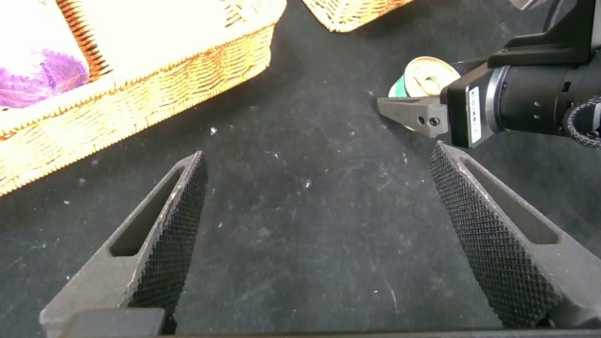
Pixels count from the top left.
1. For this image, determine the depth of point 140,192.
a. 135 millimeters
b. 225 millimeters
b
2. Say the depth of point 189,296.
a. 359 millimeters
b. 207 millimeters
b
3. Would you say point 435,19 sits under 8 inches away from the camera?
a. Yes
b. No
b
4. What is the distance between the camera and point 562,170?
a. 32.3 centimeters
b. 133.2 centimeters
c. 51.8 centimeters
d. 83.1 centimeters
a
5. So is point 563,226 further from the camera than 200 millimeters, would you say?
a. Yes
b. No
a
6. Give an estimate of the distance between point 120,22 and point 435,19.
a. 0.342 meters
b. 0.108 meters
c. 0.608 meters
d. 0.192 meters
a
